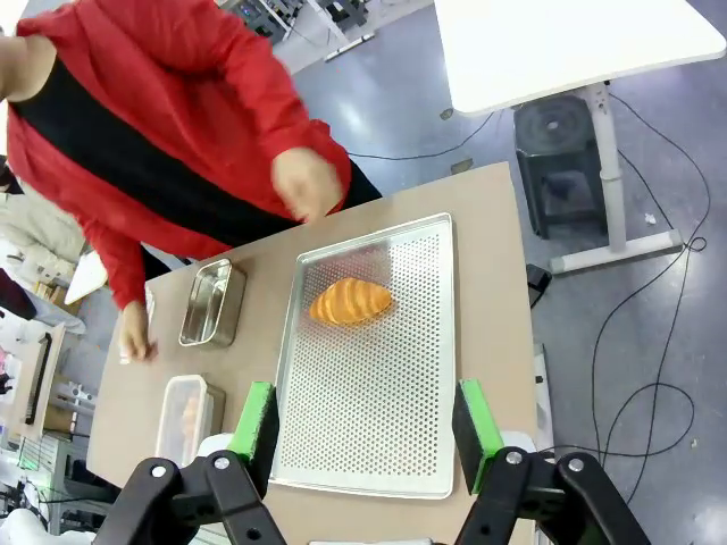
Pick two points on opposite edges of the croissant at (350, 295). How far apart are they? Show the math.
Actual size: about 6.7 cm
Edges: (350, 278), (350, 323)
Apparent size = 323 - 278 = 45 px
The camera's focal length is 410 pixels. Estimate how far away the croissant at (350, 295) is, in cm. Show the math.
Depth = focal length * actual size / apparent size = 410 * 6.7 / 45 = 61.0 cm
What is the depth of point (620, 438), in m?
1.01
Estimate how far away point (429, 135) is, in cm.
208.0
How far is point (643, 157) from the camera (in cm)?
133.0
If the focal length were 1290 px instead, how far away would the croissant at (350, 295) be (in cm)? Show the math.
Depth = focal length * actual size / apparent size = 1290 * 6.7 / 45 = 192.1 cm
